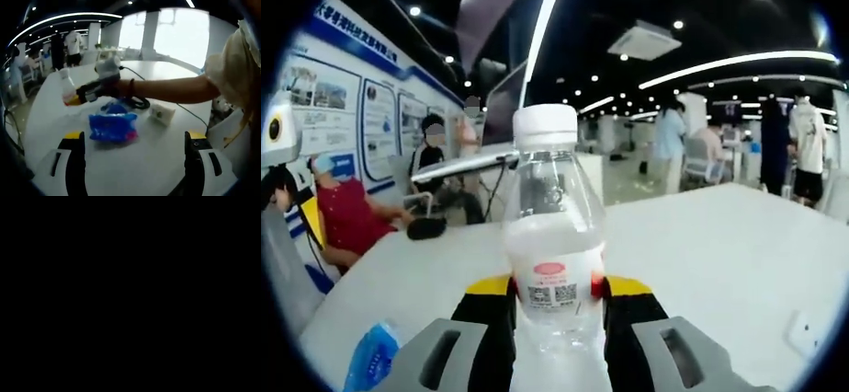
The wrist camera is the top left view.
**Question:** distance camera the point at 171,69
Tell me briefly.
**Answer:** Looks like 116.5 cm.

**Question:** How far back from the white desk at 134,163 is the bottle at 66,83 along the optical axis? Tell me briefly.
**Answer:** Around 2.5 cm, I think.

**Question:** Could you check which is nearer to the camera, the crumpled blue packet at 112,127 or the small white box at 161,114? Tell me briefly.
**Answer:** That would be the crumpled blue packet.

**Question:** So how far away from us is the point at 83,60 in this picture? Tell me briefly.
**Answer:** Around 121.5 cm.

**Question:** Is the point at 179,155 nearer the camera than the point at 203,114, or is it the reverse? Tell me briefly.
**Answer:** The nearer one is the point at 179,155.

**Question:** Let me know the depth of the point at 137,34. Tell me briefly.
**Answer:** Close to 295.1 cm.

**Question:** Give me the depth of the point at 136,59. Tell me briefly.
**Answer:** I'd say 267.8 cm.

